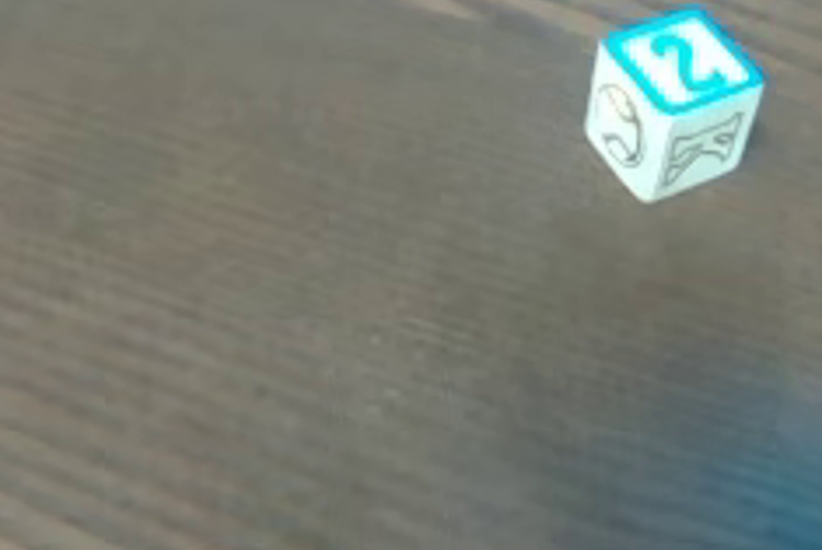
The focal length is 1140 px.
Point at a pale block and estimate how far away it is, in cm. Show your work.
Location: (673, 78)
Edge pixels: (590, 130), (759, 74)
Apparent size = √((759 - 590)² + (130 - 74)²) = 178 px
Real size ≈ 4.3 cm
Distance from the camera = focal length × real size / apparent size = 1140 × 4.3 / 178 = 27.5 cm
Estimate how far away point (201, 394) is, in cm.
23.4
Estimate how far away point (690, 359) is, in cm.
25.2
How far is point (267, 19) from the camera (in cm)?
30.4
